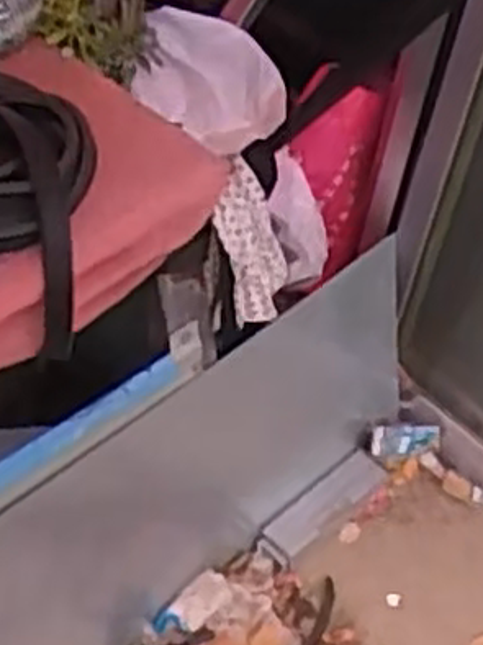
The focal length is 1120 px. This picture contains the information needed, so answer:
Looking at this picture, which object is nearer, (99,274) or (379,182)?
(99,274)

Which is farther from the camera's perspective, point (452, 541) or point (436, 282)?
point (436, 282)

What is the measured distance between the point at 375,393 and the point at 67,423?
61.3 cm

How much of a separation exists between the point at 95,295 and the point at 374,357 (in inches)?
27.05

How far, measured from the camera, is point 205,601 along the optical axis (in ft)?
5.05

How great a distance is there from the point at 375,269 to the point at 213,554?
466 millimetres

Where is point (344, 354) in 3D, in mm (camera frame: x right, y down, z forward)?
(154, 47, 1671)

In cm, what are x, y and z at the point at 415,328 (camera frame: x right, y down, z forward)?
(27.7, 0.9, 178.2)

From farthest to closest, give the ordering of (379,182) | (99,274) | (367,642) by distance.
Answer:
(379,182)
(367,642)
(99,274)

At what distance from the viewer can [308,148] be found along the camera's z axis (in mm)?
1723

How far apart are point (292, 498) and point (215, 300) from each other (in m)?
0.44

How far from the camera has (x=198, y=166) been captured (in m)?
1.10

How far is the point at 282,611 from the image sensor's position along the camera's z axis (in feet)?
5.03

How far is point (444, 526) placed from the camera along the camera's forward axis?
5.303 ft

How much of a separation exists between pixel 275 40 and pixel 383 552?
0.88 m

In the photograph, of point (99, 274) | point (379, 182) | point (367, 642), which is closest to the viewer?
point (99, 274)

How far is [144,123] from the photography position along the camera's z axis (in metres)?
1.12

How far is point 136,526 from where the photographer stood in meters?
1.64

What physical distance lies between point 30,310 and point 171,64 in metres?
0.91

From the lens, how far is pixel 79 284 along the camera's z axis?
3.450 feet

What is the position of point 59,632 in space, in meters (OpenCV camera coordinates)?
(-0.244, 0.416, 1.520)

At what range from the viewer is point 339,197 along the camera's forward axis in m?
1.75

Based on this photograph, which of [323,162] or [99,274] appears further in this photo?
[323,162]
